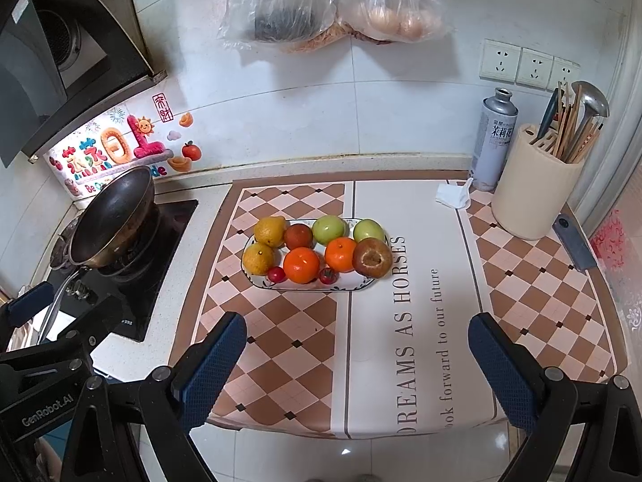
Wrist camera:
If the crumpled tissue were nudged away from the picture's centre line, which way would it travel, right or left?
Answer:
Right
If you covered the left half of this photo with your hand, would most of the cream utensil holder @ [533, 191] still be visible?
Answer:
Yes
